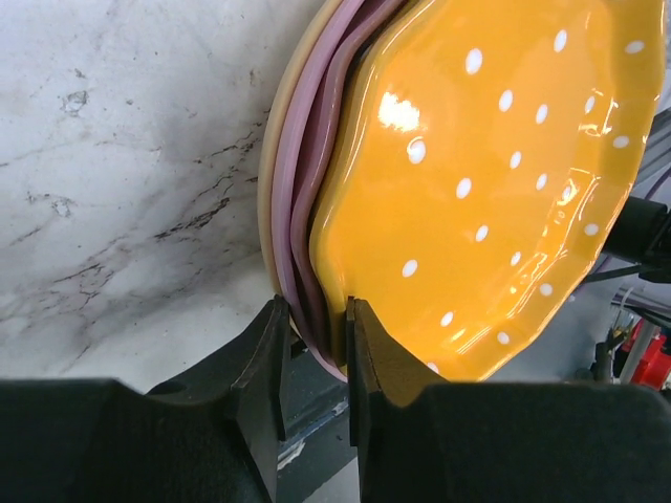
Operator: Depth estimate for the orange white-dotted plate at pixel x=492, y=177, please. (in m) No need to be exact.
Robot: Around 0.20 m.
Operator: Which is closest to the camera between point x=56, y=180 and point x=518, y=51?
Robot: Point x=56, y=180.
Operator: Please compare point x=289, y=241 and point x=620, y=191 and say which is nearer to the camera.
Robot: Point x=289, y=241.
